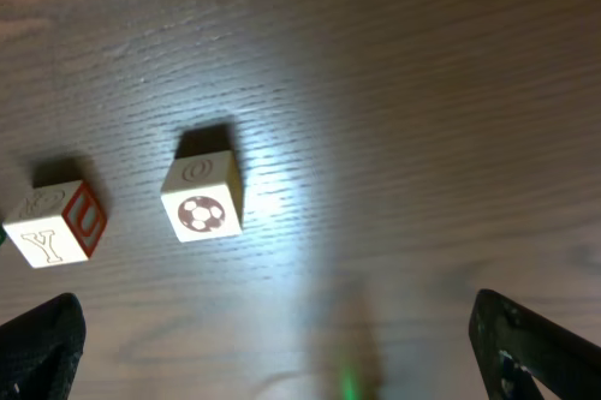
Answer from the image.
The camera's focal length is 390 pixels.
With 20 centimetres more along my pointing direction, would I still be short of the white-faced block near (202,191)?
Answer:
No
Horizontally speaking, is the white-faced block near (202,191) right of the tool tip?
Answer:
No
